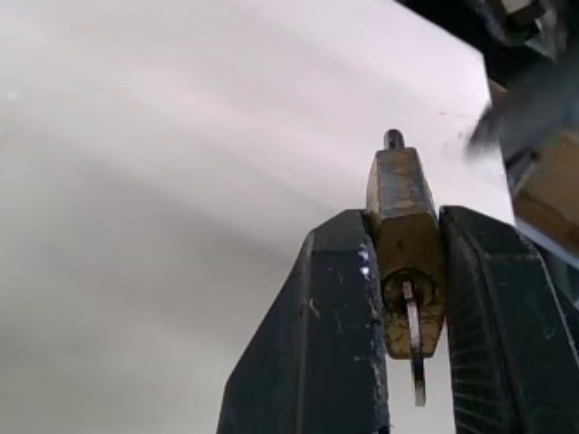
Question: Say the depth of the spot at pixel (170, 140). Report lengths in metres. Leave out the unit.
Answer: 0.323

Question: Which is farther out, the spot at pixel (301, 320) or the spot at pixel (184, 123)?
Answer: spot at pixel (184, 123)

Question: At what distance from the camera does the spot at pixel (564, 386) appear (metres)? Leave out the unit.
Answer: 0.061

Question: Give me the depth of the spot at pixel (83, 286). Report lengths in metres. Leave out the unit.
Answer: 0.237

